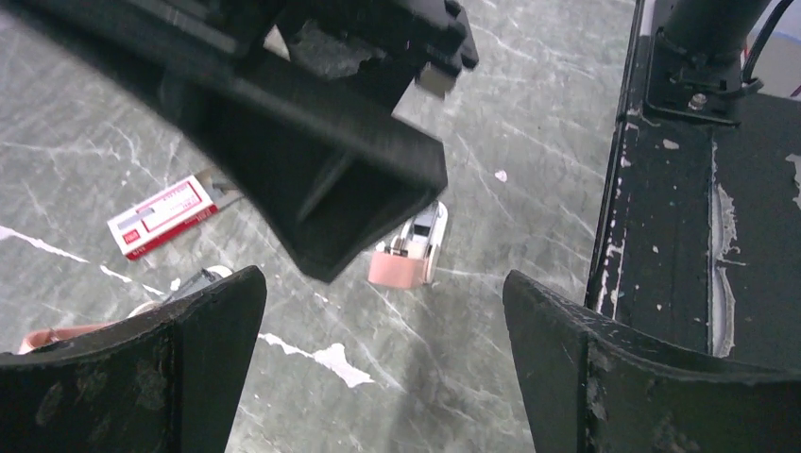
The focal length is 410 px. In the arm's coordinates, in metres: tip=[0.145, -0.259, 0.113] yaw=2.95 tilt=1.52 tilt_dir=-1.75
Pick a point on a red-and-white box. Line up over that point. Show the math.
Red-and-white box: at (201, 193)
Going straight down, the gripper lands at: (382, 276)
Error right in the image ≈ -0.150 m
Error up in the image ≈ 0.124 m
Image right, in the arm's axes = (cos(yaw), sin(yaw)) = (cos(2.95), sin(2.95)) = (-0.982, 0.190)
Image up, in the arm's axes = (-sin(yaw), cos(yaw)) = (-0.190, -0.982)
Move = error right × image right + error up × image up = -0.150 × (-0.982, 0.190) + 0.124 × (-0.190, -0.982) = (0.124, -0.150) m
New position = tip + move = (0.145, -0.259) + (0.124, -0.150) = (0.269, -0.409) m
Distance to move = √(0.124² + (-0.150)²) = 0.195 m
Lined up before the move (within 0.02 m)? 0.195 ≥ 0.02, so no
